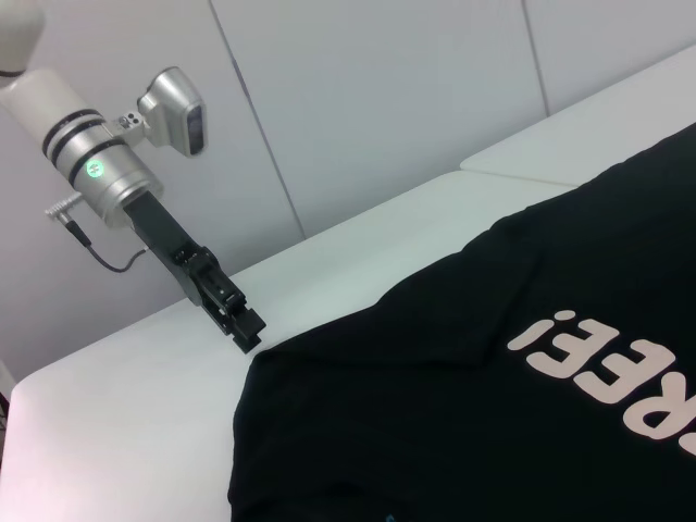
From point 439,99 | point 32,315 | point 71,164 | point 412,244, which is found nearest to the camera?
point 71,164

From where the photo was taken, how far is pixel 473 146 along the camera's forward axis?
93.6 cm

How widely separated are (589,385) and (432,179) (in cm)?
51.2

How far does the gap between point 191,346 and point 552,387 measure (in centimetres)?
37.4

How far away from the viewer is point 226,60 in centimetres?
80.6

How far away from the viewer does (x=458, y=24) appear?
883 mm

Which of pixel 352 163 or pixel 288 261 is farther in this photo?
pixel 352 163

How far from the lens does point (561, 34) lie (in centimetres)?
93.8

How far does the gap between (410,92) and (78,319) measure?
514mm

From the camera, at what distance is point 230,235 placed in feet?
2.802

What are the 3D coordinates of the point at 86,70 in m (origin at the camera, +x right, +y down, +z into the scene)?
(-0.306, -0.220, 0.761)

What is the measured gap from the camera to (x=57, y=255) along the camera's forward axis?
78.8 centimetres

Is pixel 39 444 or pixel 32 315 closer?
pixel 39 444

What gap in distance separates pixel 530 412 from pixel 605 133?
0.516 meters

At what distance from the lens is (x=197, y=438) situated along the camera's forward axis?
491 millimetres

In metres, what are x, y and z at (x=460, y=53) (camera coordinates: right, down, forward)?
(0.144, -0.282, 0.895)

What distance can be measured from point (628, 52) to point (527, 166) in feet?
1.129

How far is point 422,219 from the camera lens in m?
0.746

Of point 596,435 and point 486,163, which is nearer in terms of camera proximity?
point 596,435

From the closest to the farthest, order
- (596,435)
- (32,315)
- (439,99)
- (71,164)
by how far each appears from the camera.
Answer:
(596,435), (71,164), (32,315), (439,99)

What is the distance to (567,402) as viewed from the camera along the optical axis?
1.250 ft

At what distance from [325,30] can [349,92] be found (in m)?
0.081

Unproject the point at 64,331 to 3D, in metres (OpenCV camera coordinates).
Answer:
(-0.353, 0.084, 0.811)
